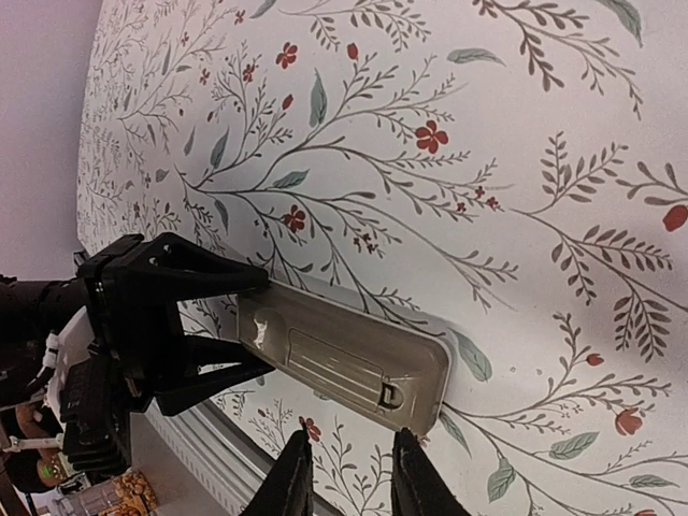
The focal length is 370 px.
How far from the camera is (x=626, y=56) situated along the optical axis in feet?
0.297

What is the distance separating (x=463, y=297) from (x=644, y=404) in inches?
3.53

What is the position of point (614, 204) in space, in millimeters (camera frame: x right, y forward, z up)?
(94, 104, 18)

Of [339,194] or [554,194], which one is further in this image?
[339,194]

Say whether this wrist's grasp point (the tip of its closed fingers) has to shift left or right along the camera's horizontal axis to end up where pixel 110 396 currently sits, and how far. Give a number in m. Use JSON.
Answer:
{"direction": "left", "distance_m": 0.101}

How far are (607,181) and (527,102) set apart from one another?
0.042 m

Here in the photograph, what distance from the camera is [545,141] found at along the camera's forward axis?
0.117 meters

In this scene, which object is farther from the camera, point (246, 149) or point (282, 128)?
point (246, 149)

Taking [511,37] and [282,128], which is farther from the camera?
[282,128]

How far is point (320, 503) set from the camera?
61 millimetres

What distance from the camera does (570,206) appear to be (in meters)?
0.114

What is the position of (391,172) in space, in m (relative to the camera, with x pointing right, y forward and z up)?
(0.020, 0.158, 0.037)

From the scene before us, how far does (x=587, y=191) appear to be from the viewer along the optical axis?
11.0 cm

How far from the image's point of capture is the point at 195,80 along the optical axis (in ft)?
0.824

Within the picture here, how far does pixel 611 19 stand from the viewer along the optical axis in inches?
3.56

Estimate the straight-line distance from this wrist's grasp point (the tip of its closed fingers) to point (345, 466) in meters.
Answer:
0.133

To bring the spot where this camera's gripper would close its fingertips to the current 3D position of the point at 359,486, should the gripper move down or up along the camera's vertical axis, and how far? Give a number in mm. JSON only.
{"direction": "down", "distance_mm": 91}

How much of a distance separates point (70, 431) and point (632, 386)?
216 mm

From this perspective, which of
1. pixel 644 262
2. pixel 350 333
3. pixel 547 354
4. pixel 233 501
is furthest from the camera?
pixel 233 501

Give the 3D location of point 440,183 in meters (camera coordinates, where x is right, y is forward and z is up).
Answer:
(0.039, 0.145, 0.030)

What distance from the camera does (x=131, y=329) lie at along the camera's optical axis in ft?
0.562

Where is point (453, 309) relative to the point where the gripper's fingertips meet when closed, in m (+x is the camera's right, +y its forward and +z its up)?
(0.044, 0.055, 0.030)

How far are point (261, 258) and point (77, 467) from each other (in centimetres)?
15.5

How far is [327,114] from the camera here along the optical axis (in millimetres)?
176

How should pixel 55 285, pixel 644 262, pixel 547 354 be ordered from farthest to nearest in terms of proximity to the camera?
pixel 55 285
pixel 547 354
pixel 644 262

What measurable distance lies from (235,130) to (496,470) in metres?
0.245

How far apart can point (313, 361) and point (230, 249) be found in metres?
0.108
